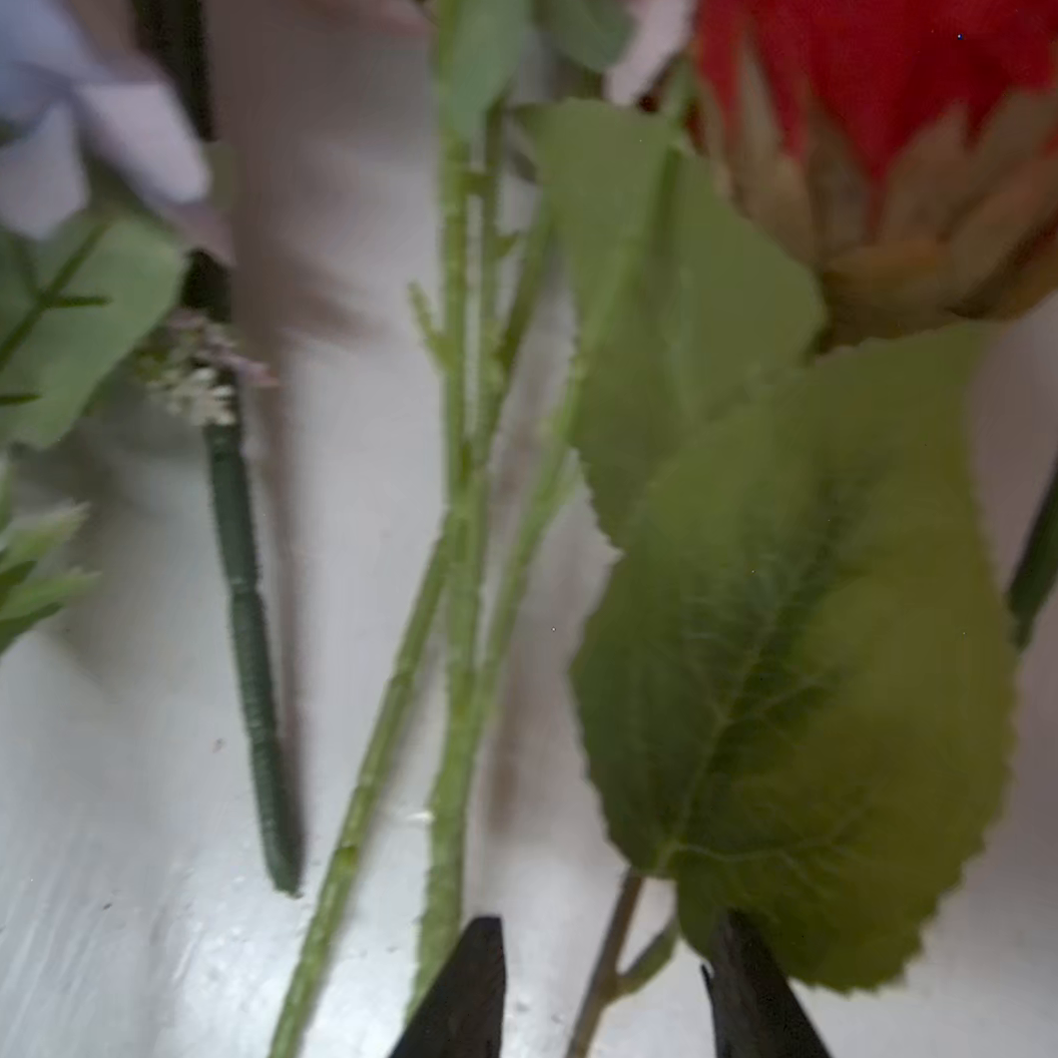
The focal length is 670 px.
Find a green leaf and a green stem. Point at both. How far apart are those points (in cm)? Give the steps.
Green leaf: pixel (798, 658), depth ~ 9.3 cm
Green stem: pixel (317, 951), depth ~ 13.9 cm
Difference across the image ~ 10.6 cm
Depth difference = 13.9 - 9.3 = 4.6 cm
Distance = sqrt(difference across the image**2 + depth difference**2) = sqrt(10.6**2 + 4.6**2) = 11.6 cm
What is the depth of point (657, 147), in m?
0.108
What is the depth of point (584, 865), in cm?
14.0
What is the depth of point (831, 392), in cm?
9.3
